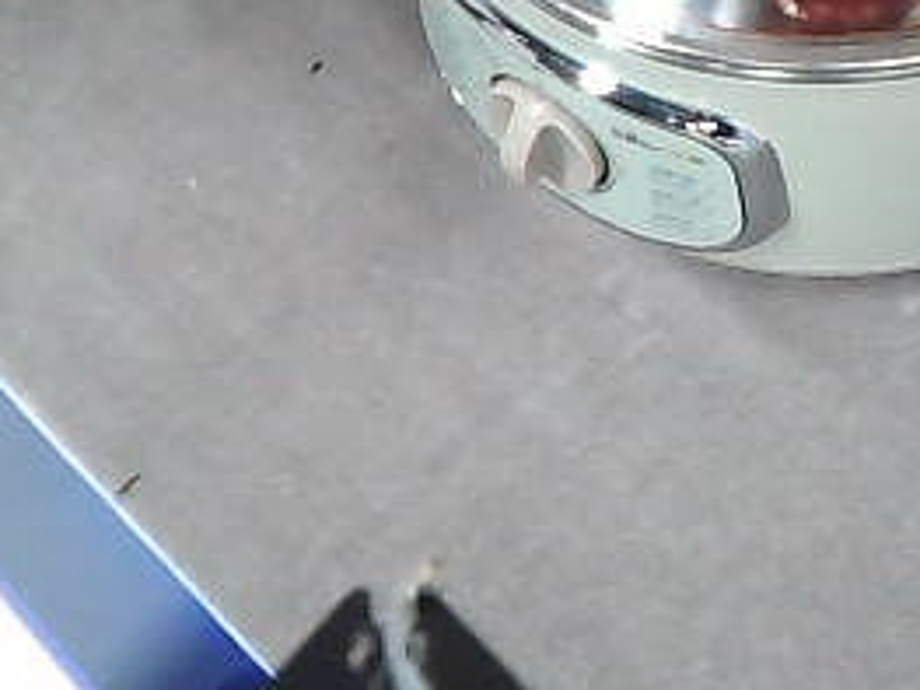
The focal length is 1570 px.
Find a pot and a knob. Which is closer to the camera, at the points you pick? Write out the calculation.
Pot: pixel (764, 103), depth ≈ 36.8 cm
Knob: pixel (547, 145), depth ≈ 41.6 cm
Compare the depths: 36.8 < 41.6
Closer to the camera: pot
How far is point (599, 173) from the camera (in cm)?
41.4
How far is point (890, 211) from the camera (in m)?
0.410
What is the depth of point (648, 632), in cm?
45.5
